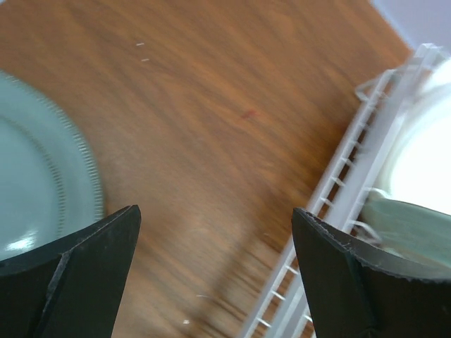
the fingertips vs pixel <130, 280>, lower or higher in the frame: higher
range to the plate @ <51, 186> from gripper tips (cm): 14.0
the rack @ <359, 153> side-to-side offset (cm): right 14.5
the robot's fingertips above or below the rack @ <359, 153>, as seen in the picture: below
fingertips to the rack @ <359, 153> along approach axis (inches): 4.9
